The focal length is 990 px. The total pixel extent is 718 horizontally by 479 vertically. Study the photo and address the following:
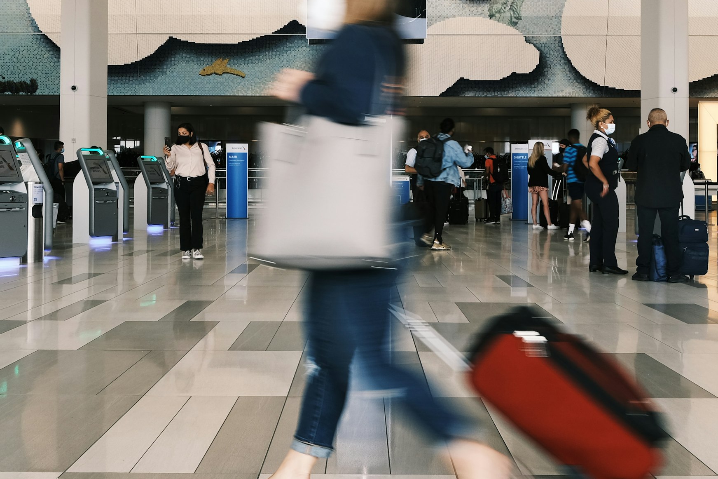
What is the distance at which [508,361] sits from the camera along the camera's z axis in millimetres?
2697

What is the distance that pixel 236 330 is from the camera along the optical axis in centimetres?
585

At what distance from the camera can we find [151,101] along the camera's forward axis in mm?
26870

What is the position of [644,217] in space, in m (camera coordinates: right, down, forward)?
(2.47, -0.20, 8.56)

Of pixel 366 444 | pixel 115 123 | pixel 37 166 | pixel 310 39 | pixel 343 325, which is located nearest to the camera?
pixel 343 325

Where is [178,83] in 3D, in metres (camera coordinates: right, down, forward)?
(-4.70, -4.09, 25.63)

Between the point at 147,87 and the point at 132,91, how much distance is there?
1.32 feet

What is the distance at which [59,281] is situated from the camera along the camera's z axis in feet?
27.8

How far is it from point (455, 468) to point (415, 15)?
12428mm

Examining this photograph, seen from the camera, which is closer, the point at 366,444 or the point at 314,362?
the point at 314,362

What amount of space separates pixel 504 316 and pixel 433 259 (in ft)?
26.7

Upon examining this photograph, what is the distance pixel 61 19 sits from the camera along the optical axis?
2013 cm

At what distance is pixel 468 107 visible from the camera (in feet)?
93.5

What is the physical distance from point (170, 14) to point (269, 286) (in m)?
18.7

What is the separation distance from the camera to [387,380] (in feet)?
8.20

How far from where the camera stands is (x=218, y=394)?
4.16m

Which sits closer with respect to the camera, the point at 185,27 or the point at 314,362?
the point at 314,362

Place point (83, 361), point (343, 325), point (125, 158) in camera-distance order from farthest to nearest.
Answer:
point (125, 158) → point (83, 361) → point (343, 325)

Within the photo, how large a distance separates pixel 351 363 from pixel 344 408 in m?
0.14

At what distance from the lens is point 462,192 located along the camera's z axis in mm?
19711

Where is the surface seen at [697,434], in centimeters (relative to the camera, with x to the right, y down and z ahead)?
(118, 67, 352)

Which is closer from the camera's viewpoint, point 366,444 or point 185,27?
point 366,444

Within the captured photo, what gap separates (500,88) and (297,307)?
65.5 feet
